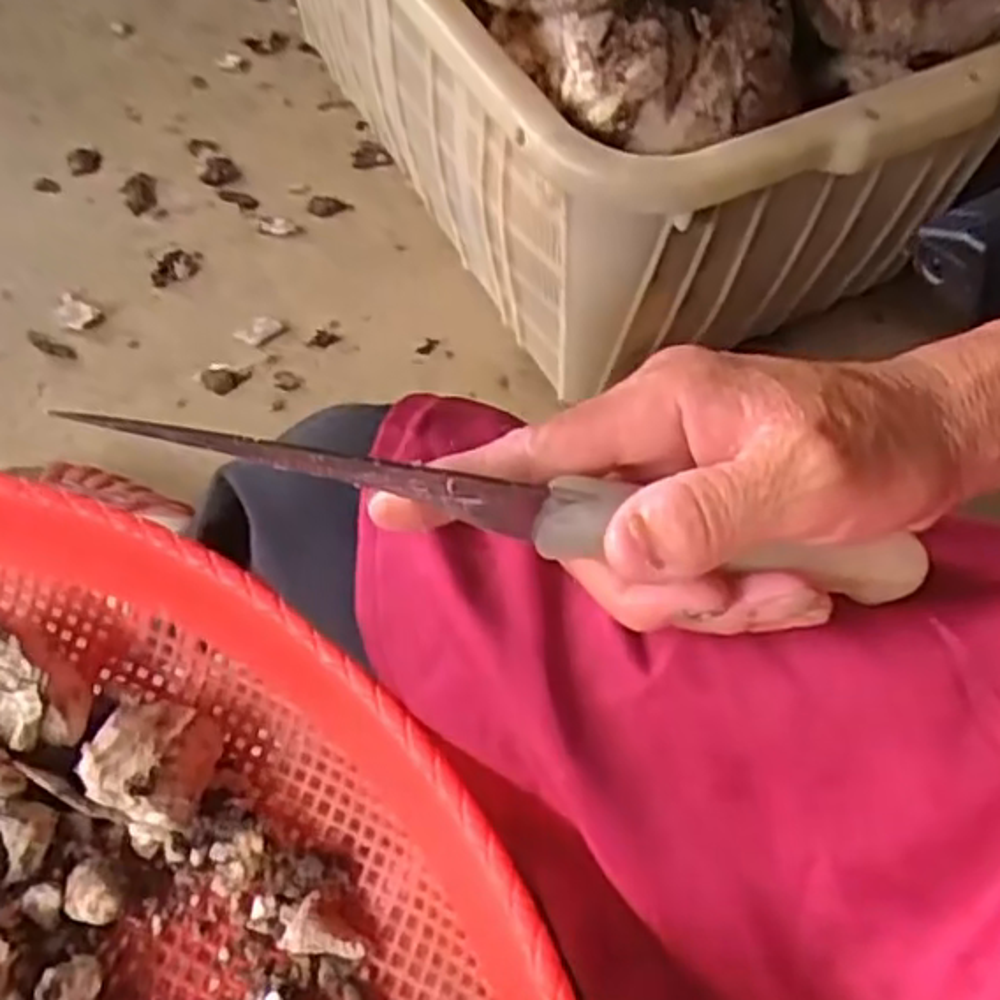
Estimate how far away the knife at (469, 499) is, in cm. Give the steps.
Opposite edges: (60, 416), (916, 538)
Physical size parallel to the image plane ≈ 21.0 cm
Apparent size = √((916 - 60)² + (538 - 416)²) = 865 px
Focal length ≈ 1020 px
Depth = focal length · physical size / apparent size = 1020 · 21.0 / 865 = 24.8 cm
